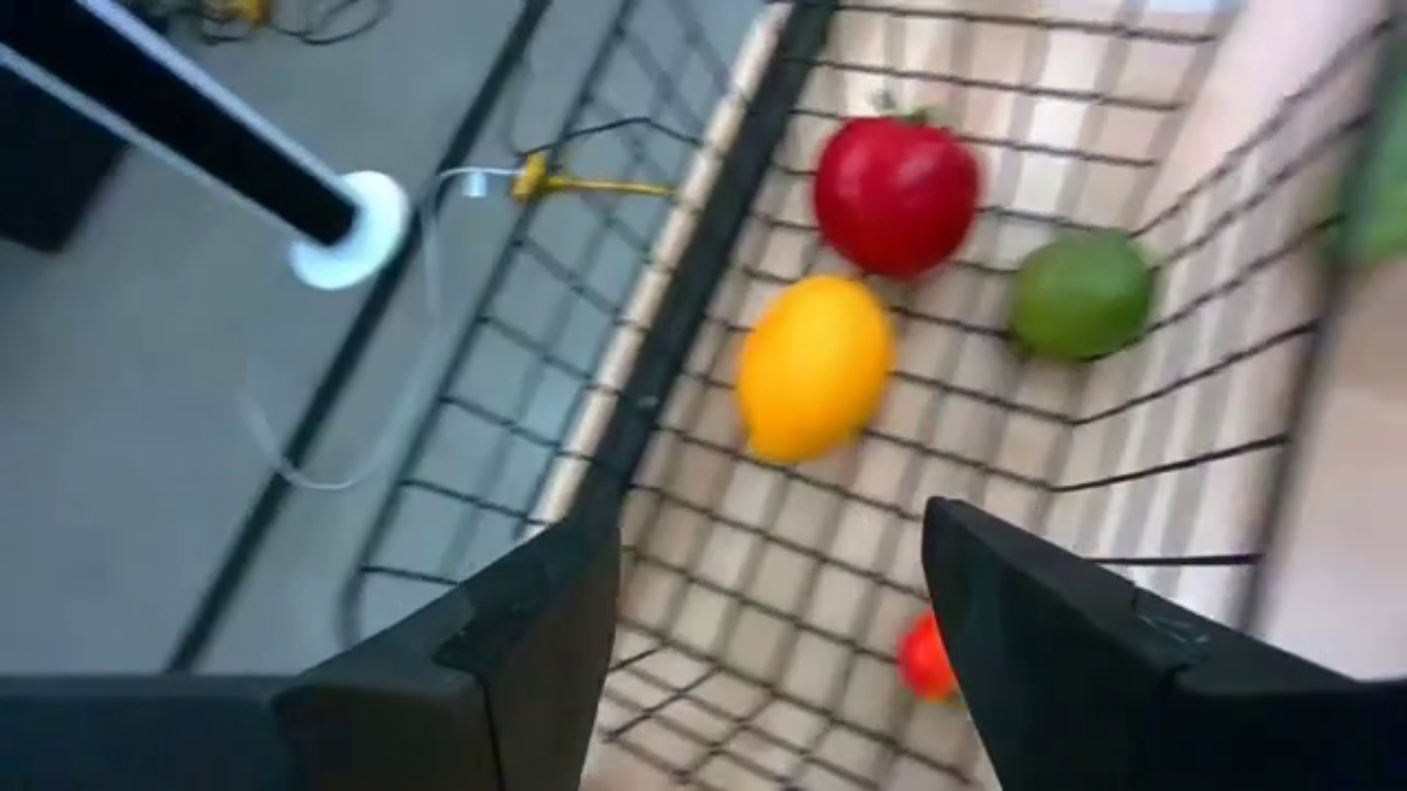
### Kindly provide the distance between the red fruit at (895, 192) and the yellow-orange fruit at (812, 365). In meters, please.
0.072 meters

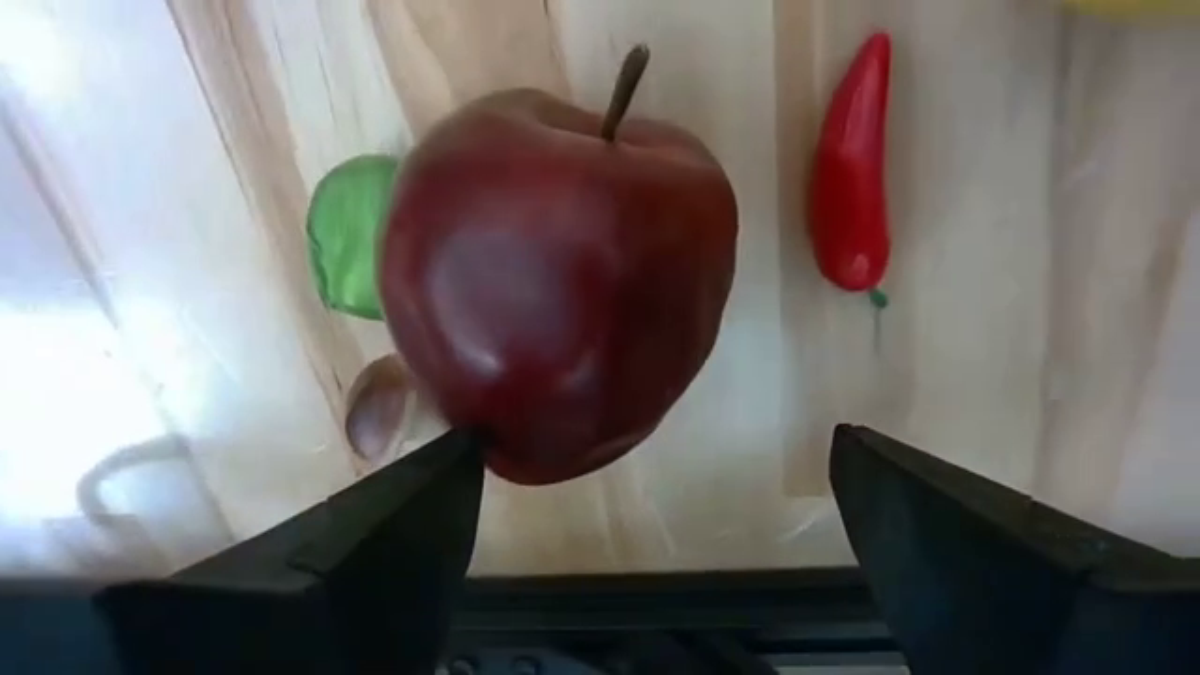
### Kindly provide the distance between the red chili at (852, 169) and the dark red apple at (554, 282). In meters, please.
0.074 meters

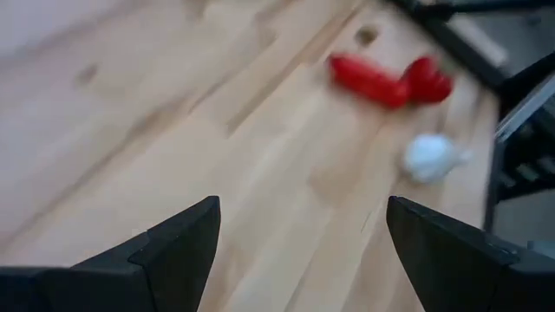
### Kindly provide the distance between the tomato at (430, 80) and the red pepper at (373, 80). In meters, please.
0.081 meters

